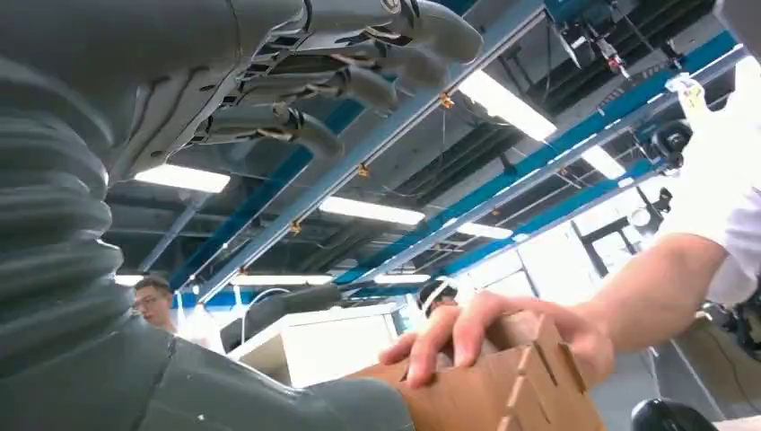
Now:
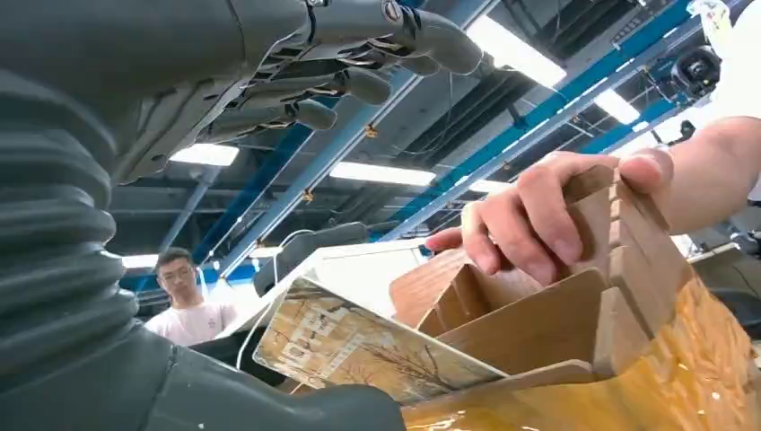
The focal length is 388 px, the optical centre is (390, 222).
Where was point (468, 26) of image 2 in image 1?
[464, 79]
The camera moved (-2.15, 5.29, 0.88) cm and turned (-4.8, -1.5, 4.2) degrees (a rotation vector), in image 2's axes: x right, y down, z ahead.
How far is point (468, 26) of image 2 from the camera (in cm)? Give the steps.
Same point in image 1: (464, 79)
Lens distortion: small
Corrected for the turn = (464, 79) rotated by (4.8, 1.5, -4.2) degrees = (465, 34)
Parallax in y = 34 − 26 = 8 px, too small to triangulate
Estimated depth ≈ 246.8 cm
